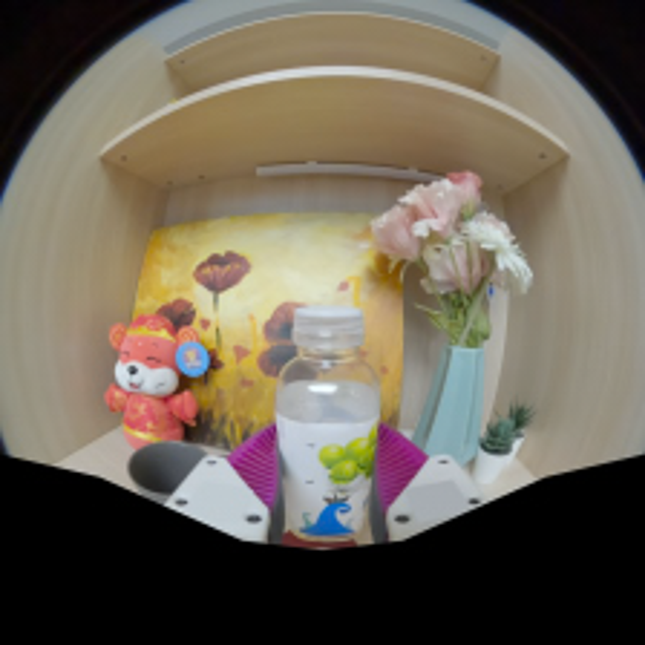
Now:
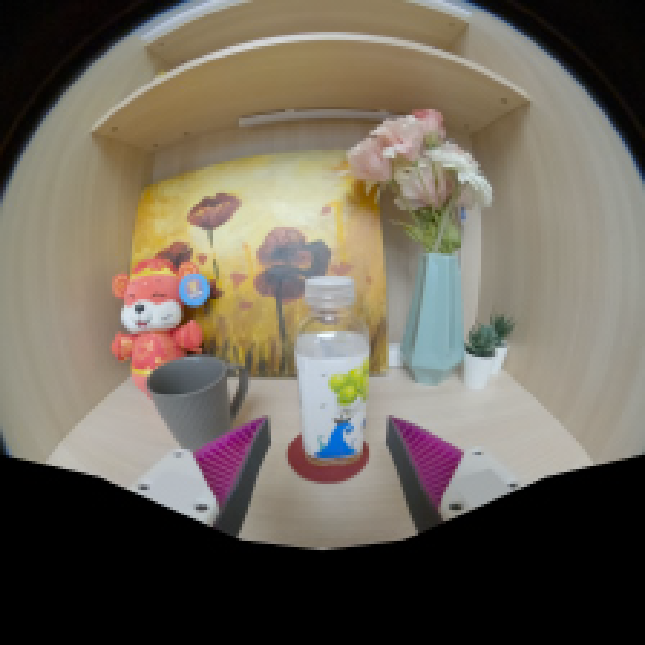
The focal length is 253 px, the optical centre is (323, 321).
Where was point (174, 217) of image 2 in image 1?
[180, 270]
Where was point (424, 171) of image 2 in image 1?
[457, 249]
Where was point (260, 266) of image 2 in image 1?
[265, 342]
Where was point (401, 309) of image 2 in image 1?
[416, 395]
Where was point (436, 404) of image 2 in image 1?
hidden
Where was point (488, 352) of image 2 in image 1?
[503, 450]
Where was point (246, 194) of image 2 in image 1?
[257, 257]
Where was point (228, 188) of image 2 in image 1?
[239, 248]
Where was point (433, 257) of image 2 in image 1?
[458, 350]
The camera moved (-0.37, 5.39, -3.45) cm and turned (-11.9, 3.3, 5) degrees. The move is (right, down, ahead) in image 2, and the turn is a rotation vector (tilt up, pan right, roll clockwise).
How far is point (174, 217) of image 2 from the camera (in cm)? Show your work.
In image 1: (180, 270)
Lens distortion: too large to triangulate
Estimated depth: about 39.3 cm
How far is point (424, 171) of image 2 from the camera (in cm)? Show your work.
In image 1: (457, 249)
Lens distortion: too large to triangulate
Estimated depth: about 27.6 cm
